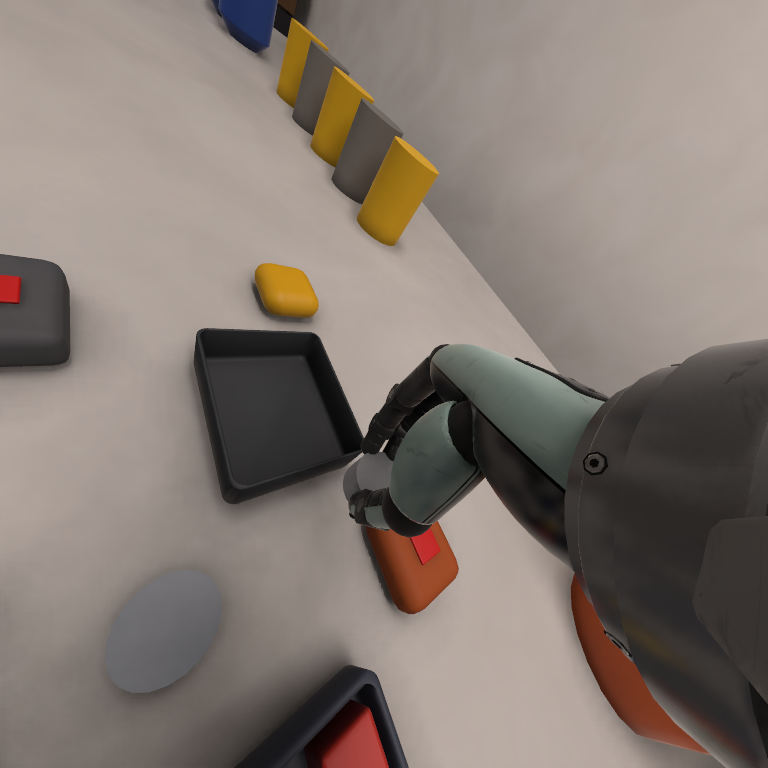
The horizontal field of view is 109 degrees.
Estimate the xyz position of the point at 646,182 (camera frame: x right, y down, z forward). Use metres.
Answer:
(1.050, -0.806, 1.097)

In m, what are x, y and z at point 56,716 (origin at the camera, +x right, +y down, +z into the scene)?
(-0.161, 0.164, 0.135)

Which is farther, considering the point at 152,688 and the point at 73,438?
the point at 73,438

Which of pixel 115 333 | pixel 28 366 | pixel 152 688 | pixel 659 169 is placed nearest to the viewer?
pixel 152 688

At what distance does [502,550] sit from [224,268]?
0.51 meters

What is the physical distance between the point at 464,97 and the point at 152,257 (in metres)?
2.16

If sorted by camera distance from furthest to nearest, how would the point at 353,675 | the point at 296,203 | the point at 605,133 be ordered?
the point at 605,133 > the point at 296,203 > the point at 353,675

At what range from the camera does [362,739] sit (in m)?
0.16

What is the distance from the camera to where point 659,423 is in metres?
0.04

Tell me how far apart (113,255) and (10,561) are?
280 millimetres

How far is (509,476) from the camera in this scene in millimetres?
65

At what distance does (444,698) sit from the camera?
0.22m

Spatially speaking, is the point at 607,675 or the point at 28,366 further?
the point at 607,675

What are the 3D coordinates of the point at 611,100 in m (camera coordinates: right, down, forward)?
(0.955, -1.190, 1.152)

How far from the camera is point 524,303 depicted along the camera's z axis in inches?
58.17

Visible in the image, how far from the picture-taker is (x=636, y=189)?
1.12 meters

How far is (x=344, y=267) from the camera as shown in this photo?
0.53m

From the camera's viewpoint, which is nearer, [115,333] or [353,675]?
[353,675]

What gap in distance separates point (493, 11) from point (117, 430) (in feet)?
8.21

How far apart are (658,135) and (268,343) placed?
66.32 inches

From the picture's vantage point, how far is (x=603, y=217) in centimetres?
120.4

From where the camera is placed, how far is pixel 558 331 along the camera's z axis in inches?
53.98

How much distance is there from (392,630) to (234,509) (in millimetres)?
166
